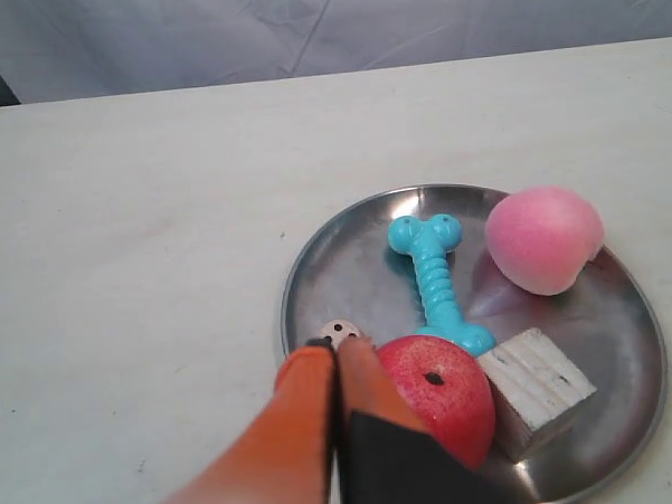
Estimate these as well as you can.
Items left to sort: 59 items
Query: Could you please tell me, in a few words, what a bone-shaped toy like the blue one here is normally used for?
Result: Chewing or playing, usually by dogs
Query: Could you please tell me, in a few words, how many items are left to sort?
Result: 59 items
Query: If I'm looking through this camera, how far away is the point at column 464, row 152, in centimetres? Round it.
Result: 53 cm
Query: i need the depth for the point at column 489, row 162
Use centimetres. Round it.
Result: 53 cm
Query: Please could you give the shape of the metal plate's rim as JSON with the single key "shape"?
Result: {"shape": "round"}
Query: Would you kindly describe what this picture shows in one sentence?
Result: A gripper with orange and black fingers reaches over a round metal plate on a pale table, holding a blue toy bone, a pink peach-like item, a red apple-like item, a whitish block and a small pale object with dark dots.
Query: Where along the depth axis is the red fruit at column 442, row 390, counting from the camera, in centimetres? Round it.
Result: 29 cm
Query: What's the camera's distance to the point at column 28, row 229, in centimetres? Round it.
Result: 46 cm
